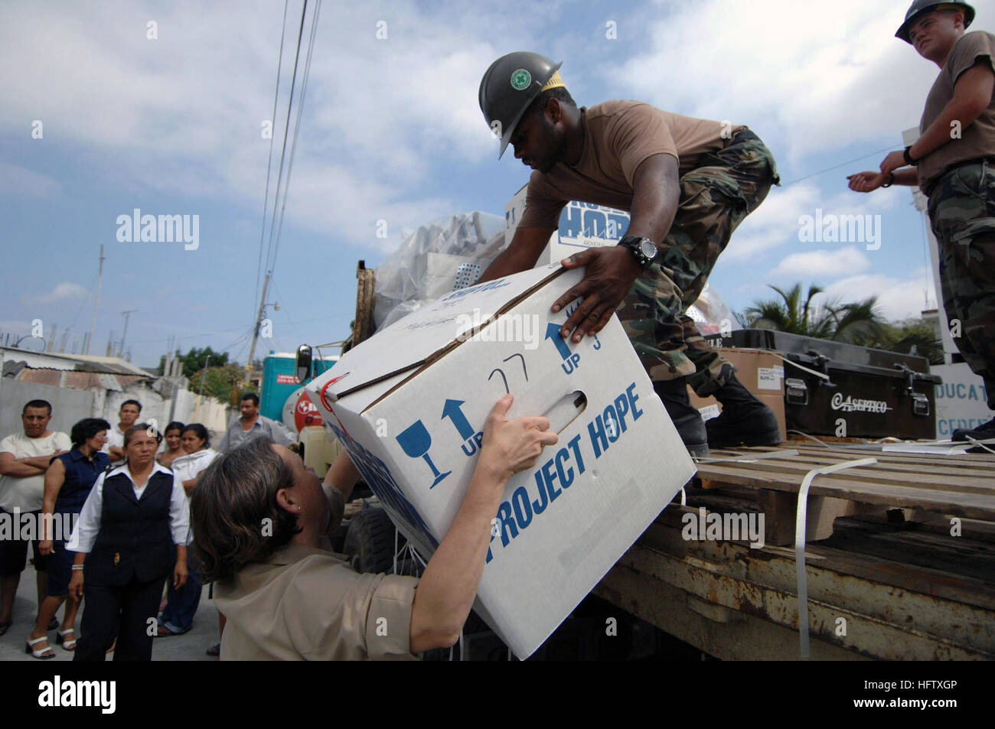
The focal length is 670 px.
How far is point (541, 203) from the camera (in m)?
2.005
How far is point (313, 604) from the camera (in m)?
1.159
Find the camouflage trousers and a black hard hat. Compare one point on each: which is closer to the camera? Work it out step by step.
Camouflage trousers: pixel (693, 262), depth ~ 180.9 cm
Black hard hat: pixel (513, 89), depth ~ 158.4 cm
Compare the depths: 158.4 < 180.9
Closer to the camera: black hard hat
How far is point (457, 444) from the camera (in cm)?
108.7
